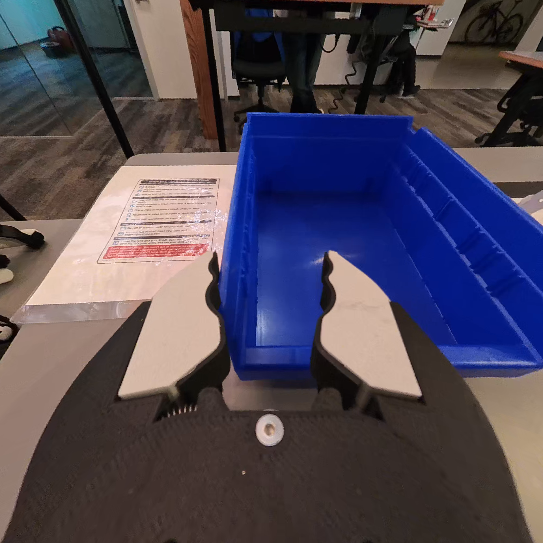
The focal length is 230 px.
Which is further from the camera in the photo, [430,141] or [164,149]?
[164,149]

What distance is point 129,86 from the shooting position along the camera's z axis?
3491mm

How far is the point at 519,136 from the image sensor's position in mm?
2190

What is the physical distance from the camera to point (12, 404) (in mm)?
169

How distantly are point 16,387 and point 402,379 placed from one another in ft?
0.87

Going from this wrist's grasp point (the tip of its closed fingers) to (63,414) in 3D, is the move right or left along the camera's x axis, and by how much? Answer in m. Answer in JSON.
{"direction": "left", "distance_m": 0.050}

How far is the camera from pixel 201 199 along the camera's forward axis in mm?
336

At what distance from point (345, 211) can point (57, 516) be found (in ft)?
1.12

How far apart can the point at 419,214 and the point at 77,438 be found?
31.2 centimetres

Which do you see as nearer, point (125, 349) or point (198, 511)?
point (198, 511)

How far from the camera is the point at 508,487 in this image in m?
0.04

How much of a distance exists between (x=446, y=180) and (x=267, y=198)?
21.1cm

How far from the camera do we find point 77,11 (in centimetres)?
377.2

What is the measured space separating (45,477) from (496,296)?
255mm

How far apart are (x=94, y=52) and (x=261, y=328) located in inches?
283.18

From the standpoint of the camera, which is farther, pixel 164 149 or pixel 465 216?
pixel 164 149

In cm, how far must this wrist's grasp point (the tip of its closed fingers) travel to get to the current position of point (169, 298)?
6.9

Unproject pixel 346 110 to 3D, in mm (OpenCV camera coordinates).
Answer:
(1030, -2223, 3138)

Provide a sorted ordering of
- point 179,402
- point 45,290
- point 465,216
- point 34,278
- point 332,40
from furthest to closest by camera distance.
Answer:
1. point 332,40
2. point 34,278
3. point 45,290
4. point 465,216
5. point 179,402

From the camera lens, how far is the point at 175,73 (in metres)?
3.01

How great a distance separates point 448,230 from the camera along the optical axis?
220 mm

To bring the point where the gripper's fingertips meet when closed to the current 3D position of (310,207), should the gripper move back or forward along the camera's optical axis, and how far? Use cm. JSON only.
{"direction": "forward", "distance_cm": 18.2}

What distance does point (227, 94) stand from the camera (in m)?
3.20

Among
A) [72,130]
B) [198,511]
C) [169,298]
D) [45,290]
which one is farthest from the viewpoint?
[72,130]

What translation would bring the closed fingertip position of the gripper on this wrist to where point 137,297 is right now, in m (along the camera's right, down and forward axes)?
(-0.136, 0.036, 0.088)

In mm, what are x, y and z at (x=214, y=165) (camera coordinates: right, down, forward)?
(-102, -190, 407)

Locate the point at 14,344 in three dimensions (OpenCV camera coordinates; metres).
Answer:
(-0.222, 0.063, 0.197)
